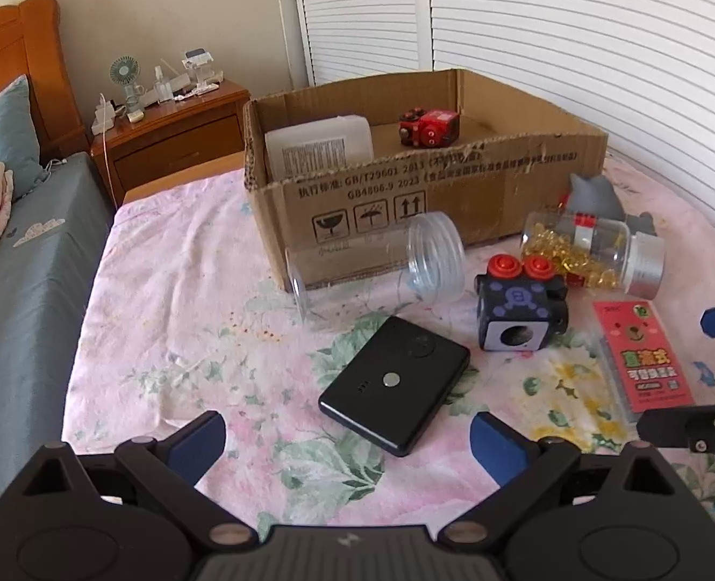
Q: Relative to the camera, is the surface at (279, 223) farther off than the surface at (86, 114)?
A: no
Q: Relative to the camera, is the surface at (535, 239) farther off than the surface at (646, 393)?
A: yes
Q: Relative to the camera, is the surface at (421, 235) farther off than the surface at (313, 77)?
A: no
